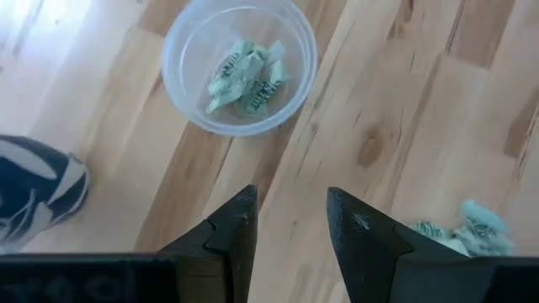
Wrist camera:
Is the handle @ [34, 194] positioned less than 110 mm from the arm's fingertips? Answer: No.
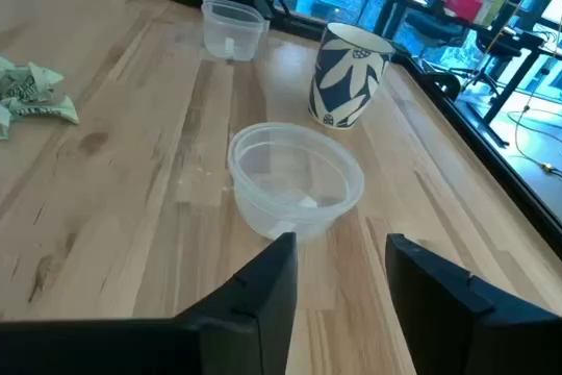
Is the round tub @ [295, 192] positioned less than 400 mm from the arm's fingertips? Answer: Yes.
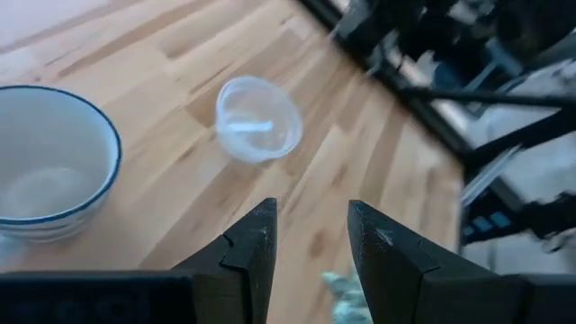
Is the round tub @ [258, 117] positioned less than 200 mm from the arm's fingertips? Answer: No.
